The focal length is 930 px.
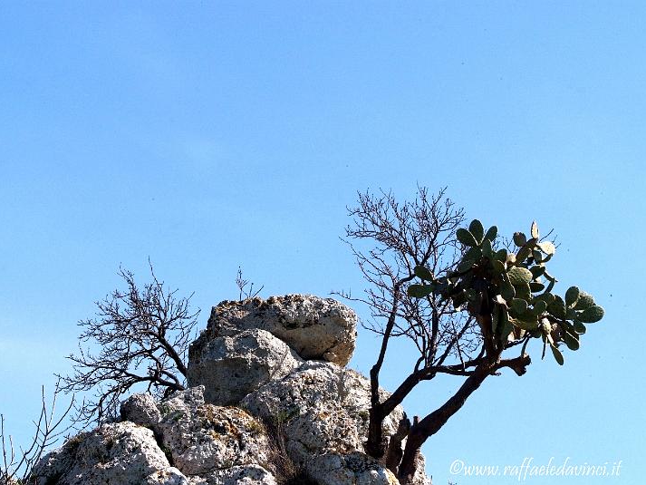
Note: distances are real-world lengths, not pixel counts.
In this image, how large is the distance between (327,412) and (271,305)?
249cm

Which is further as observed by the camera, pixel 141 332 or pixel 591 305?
pixel 141 332

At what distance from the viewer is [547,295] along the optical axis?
14.4 meters

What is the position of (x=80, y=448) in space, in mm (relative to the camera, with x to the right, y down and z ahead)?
(-3571, 3025, 13685)

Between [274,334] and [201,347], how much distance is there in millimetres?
1285

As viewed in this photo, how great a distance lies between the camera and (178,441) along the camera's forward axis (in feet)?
44.5

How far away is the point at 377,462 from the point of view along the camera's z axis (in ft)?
45.2

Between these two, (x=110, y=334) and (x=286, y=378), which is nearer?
(x=286, y=378)

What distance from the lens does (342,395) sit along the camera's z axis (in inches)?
609

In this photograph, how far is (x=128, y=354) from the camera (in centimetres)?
2069

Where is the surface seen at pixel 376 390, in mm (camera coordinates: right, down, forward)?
(815, 2252, 14217)

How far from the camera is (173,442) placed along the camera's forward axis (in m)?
13.6

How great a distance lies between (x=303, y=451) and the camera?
14.1 m

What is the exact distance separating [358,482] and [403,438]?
4.11 ft

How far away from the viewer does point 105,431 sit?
13415mm

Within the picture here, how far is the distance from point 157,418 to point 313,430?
2374 mm

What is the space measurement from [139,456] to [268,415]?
2378 mm

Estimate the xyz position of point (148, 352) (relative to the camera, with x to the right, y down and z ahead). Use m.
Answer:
(-3.89, 2.44, 20.72)

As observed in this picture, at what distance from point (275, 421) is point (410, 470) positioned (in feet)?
7.25

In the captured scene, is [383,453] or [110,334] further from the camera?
[110,334]

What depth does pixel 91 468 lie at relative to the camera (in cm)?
1320
